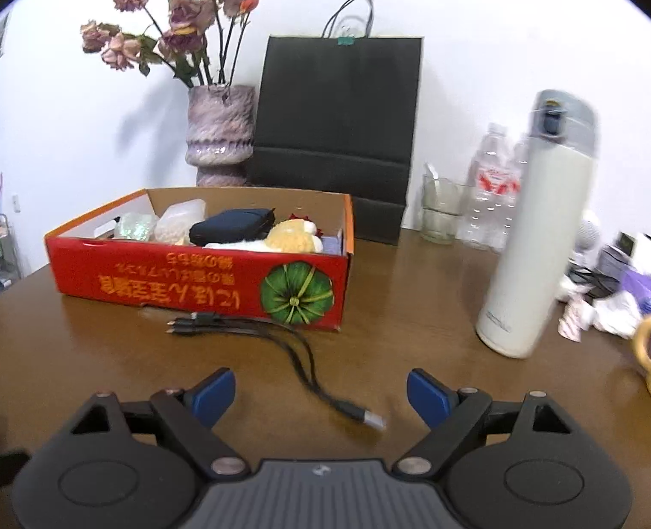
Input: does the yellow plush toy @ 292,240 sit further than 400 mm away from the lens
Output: no
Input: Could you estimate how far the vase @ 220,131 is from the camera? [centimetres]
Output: 47.6
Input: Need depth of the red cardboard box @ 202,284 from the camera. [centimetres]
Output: 24.3
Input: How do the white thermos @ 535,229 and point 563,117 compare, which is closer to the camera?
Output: point 563,117
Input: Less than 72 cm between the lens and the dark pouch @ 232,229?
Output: yes
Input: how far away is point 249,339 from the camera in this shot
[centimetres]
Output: 24.2
